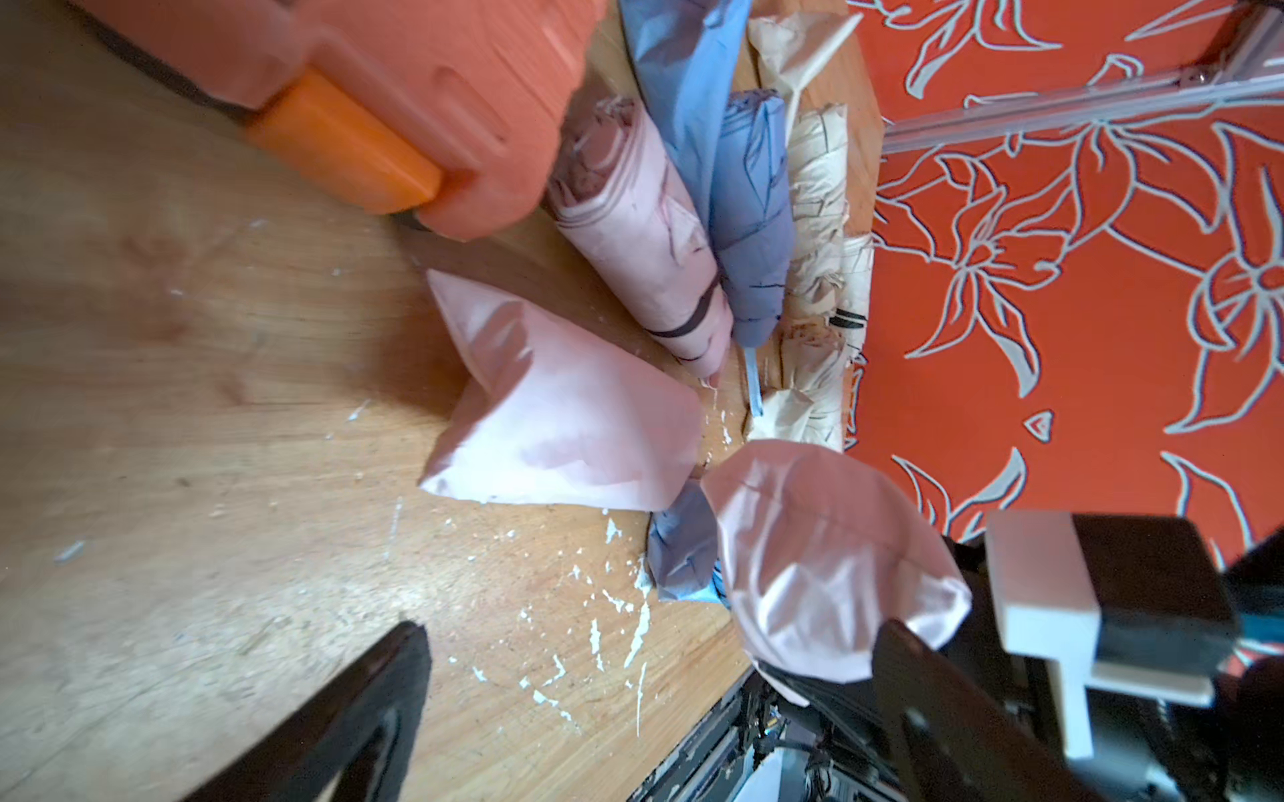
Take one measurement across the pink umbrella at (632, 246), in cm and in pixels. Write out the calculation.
Physical span ≈ 5.2 cm
Edges: (592, 266), (697, 215)
Span in pixels = √((697 - 592)² + (266 - 215)²) = 117 px
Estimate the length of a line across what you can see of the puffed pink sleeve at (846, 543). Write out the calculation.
Physical span ≈ 5.8 cm
Edges: (727, 597), (917, 512)
Span in pixels = √((917 - 727)² + (597 - 512)²) = 208 px
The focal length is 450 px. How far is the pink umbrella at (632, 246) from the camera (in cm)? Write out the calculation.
Distance = focal length × physical span / span in pixels = 450 × 5.2 / 117 = 20.0 cm
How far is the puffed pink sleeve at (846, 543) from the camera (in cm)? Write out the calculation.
Distance = focal length × physical span / span in pixels = 450 × 5.8 / 208 = 12.5 cm
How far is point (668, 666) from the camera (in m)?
0.341
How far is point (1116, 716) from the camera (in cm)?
13.2
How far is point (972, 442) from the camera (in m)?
0.717
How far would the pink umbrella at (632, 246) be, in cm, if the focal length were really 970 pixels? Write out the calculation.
Distance = focal length × physical span / span in pixels = 970 × 5.2 / 117 = 43.1 cm
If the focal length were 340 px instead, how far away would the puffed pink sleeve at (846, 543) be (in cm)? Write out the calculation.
Distance = focal length × physical span / span in pixels = 340 × 5.8 / 208 = 9.5 cm
